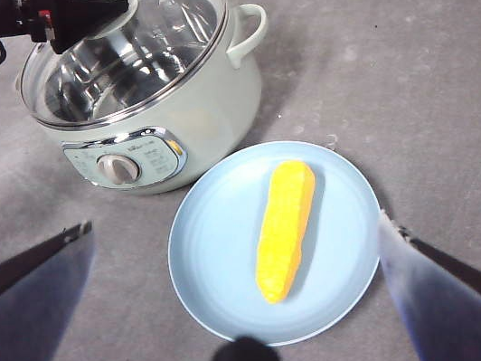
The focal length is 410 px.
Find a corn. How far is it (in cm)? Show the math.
Location: (287, 227)
Edge pixels: (270, 302), (297, 160)
Size in the image = √((297 - 270)² + (302 - 160)²) = 145 px
Actual size ≈ 13.1 cm
Depth = focal length × actual size / size in the image = 410 × 13.1 / 145 = 37.0 cm
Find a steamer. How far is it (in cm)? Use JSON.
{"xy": [206, 110], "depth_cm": 39.6}
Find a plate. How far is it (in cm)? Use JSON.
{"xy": [215, 273], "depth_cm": 38.4}
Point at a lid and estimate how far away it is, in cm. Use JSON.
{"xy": [152, 38], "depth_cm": 53.6}
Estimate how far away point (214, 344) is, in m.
0.35
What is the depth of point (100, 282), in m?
0.42
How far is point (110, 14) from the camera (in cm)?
39.9
